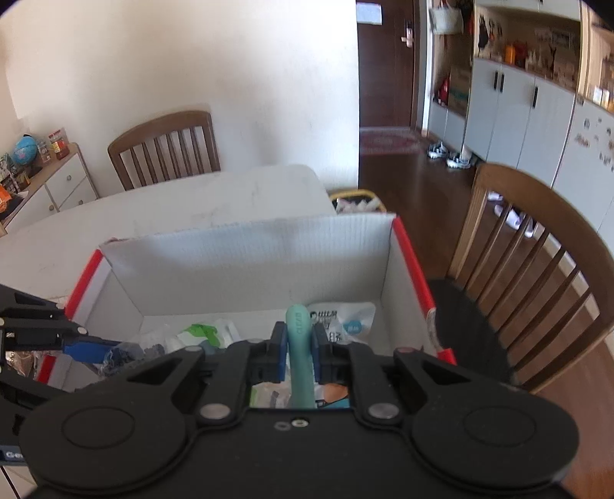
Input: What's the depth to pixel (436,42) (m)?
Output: 1.845 m
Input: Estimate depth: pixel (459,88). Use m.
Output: 1.776 m
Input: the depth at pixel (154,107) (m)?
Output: 0.940 m
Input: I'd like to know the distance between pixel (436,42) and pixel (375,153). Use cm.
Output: 134.3 cm
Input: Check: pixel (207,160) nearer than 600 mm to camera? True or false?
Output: false
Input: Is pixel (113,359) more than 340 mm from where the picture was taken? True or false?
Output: false
